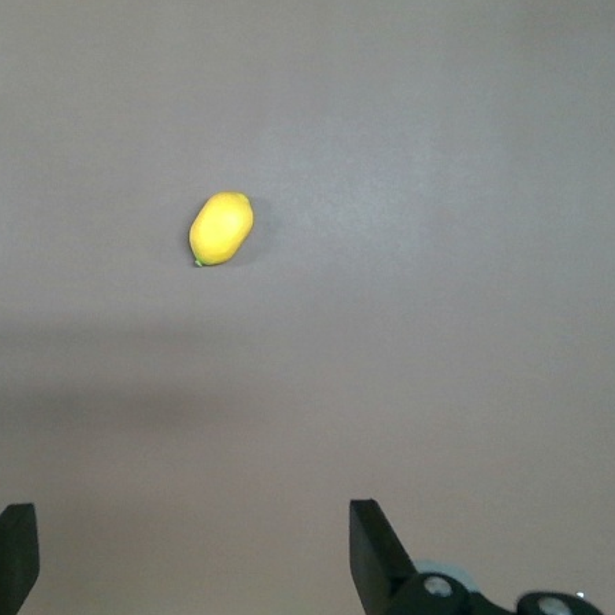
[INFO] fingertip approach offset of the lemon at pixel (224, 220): 421 mm
